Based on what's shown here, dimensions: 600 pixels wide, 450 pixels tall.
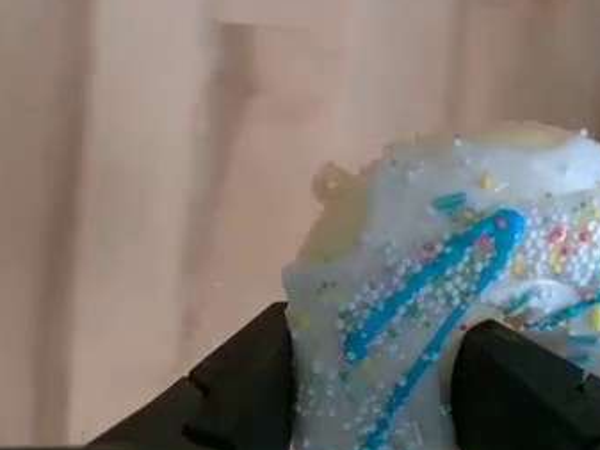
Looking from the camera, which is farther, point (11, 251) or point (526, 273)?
point (11, 251)

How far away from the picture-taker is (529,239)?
0.083 m

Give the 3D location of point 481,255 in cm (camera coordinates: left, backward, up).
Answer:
(-2.6, -8.3, -0.4)

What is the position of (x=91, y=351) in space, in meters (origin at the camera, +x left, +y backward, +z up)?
(0.076, -0.213, -0.046)

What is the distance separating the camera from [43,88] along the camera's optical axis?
20.8 cm

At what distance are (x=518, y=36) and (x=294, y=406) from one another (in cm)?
16.7

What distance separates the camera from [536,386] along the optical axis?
6.9 centimetres

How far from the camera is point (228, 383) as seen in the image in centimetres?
7.2

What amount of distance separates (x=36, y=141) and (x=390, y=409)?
0.174m

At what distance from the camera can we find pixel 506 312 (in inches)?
3.40

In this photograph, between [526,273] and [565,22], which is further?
[565,22]

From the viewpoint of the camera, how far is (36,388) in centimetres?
21.5

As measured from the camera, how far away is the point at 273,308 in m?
0.100

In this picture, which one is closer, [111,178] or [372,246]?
[372,246]

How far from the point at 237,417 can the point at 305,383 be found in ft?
0.086

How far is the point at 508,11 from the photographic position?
0.203m

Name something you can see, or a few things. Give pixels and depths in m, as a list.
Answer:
- white-iced donut (533, 207): 0.083 m

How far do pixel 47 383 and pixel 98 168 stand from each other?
0.082 meters
